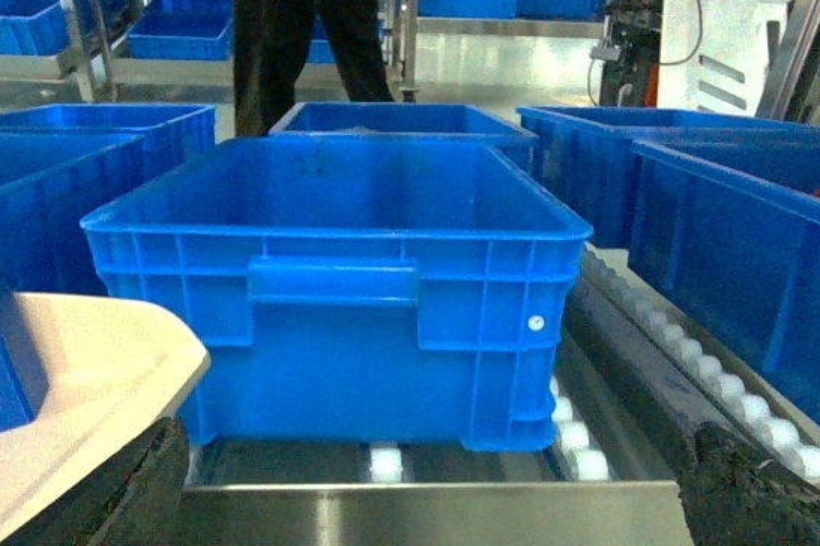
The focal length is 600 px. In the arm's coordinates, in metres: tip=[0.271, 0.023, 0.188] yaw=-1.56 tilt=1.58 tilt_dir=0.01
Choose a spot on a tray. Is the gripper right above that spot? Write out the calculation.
Tray: at (21, 414)
Where the gripper would land: below the picture
Offset right in the picture: about -0.167 m
Offset up in the picture: about 0.131 m
Picture right, in the arm's axes = (cos(yaw), sin(yaw)) = (cos(-1.56), sin(-1.56)) = (0.011, -1.000)
Picture up, in the arm's axes = (-sin(yaw), cos(yaw)) = (1.000, 0.011)
Move = offset right * picture right + offset up * picture up = -0.167 * (0.011, -1.000) + 0.131 * (1.000, 0.011) = (0.129, 0.168) m
Goal = tip + move = (0.271, 0.023) + (0.129, 0.168) = (0.400, 0.191) m
Distance to move = sqrt(0.129^2 + 0.168^2) = 0.212 m
Lined up (within 0.02 m)? 0.212 >= 0.02, so no
